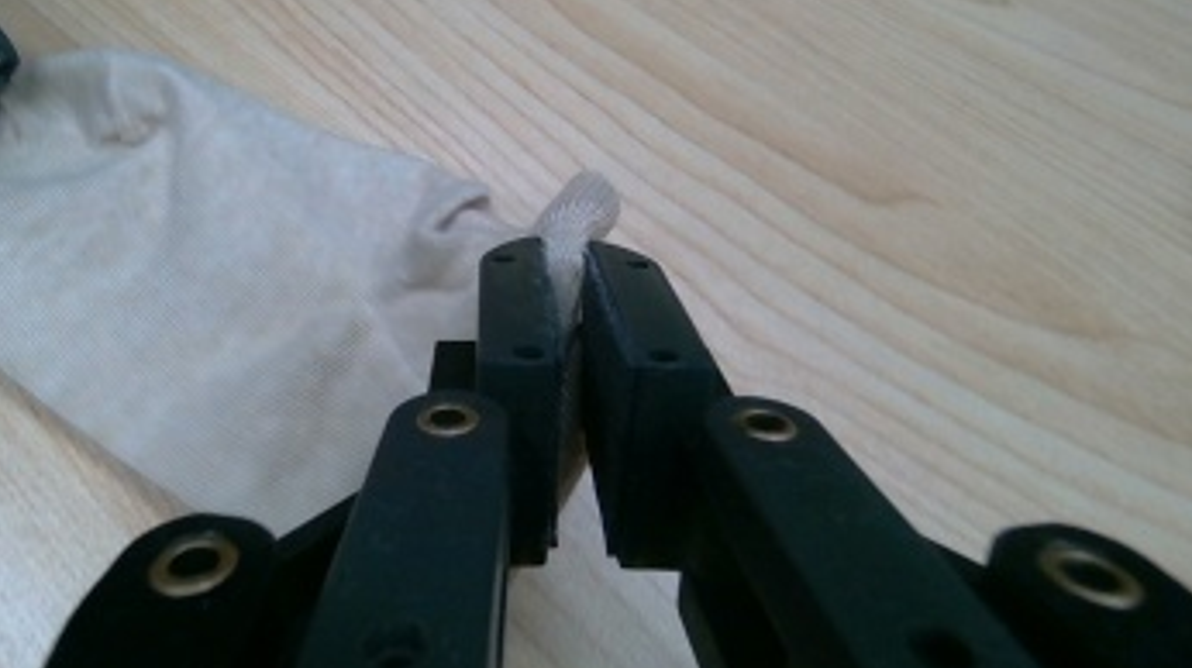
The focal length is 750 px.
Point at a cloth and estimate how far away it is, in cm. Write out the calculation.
Pixel: (201, 263)
Edges: (53, 412), (266, 107)
Apparent size = √((266 − 53)² + (412 − 107)²) = 372 px
Real size ≈ 7.7 cm
Depth = focal length × real size / apparent size = 750 × 7.7 / 372 = 15.5 cm
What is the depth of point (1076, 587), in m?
0.054
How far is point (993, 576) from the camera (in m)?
0.056
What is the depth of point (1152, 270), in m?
0.177
